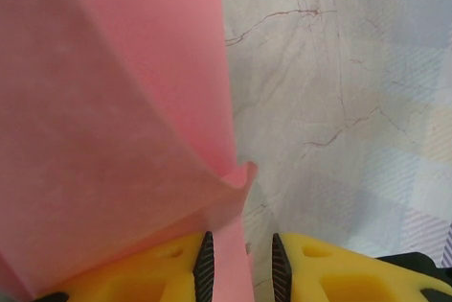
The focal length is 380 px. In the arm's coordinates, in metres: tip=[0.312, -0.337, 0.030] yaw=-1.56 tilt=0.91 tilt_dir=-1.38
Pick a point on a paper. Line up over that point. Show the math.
Paper: at (82, 70)
Where the gripper would land: (215, 238)
Error right in the image ≈ -0.029 m
Error up in the image ≈ 0.049 m
Image right, in the arm's axes = (cos(yaw), sin(yaw)) = (cos(-1.56), sin(-1.56)) = (0.011, -1.000)
Image up, in the arm's axes = (-sin(yaw), cos(yaw)) = (1.000, 0.011)
Move = error right · image right + error up · image up = -0.029 · (0.011, -1.000) + 0.049 · (1.000, 0.011) = (0.049, 0.030) m
Goal = tip + move = (0.312, -0.337) + (0.049, 0.030) = (0.361, -0.307) m
Length of the move = √(0.049² + 0.030²) = 0.057 m
Lined up before moving (within 0.02 m)? 0.057 ≥ 0.02, so no
